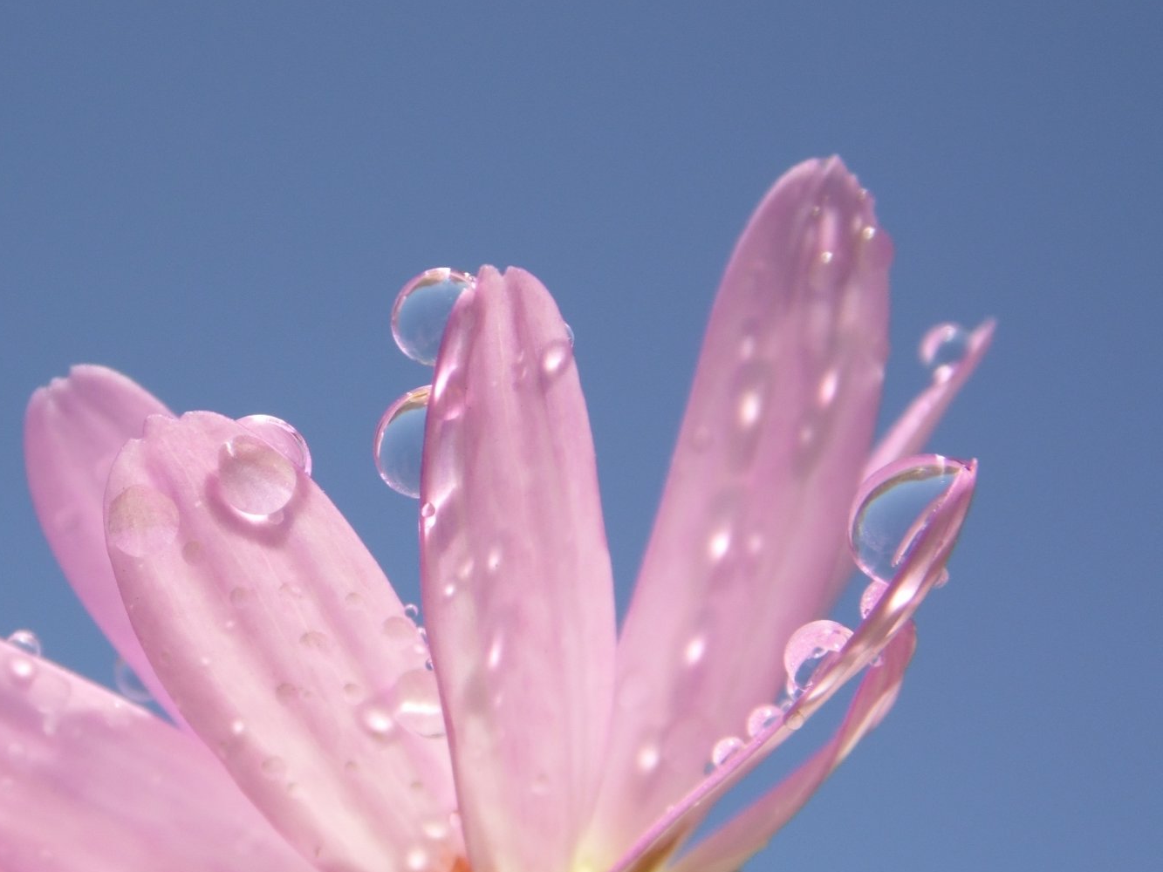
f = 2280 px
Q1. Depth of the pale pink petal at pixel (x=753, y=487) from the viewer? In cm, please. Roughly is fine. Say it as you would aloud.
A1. Five centimetres.

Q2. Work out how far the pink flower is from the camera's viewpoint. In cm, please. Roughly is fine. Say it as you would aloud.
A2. Five centimetres.

